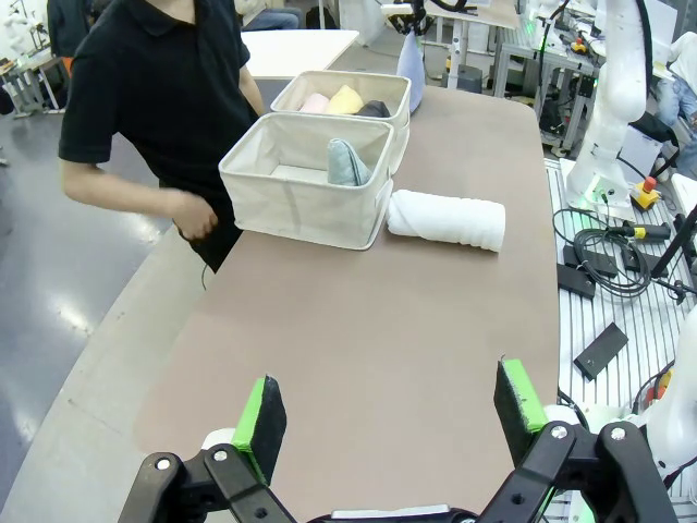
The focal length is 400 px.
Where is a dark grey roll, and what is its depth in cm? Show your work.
Location: (374, 108)
Endpoints: (359, 108), (387, 108)
Size in pixels = 387 − 359 = 28 px
Real size ≈ 6.7 cm
Depth = focal length × real size / size in pixels = 400 × 6.7 / 28 = 95.7 cm
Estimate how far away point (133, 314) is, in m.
1.68
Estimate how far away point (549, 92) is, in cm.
239.0
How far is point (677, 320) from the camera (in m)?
0.73
